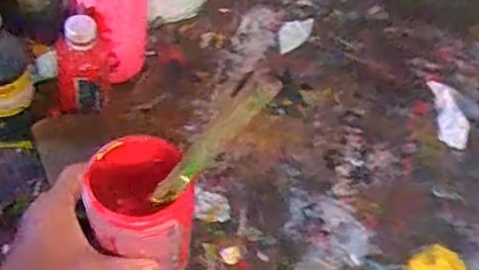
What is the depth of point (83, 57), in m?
0.690
